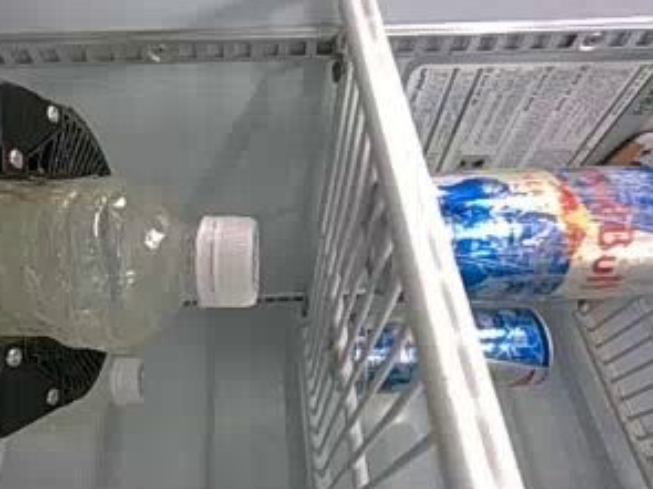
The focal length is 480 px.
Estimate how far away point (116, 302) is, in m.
0.142
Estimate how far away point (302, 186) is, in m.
0.344
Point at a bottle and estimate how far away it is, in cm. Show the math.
Location: (65, 262)
Endpoints: (61, 182), (61, 341)
Span in the image = 341 - 182 = 159 px
True span ≈ 4.8 cm
Distance from the camera = focal length * true span / span in the image = 480 * 4.8 / 159 = 14.5 cm
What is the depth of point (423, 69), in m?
0.264
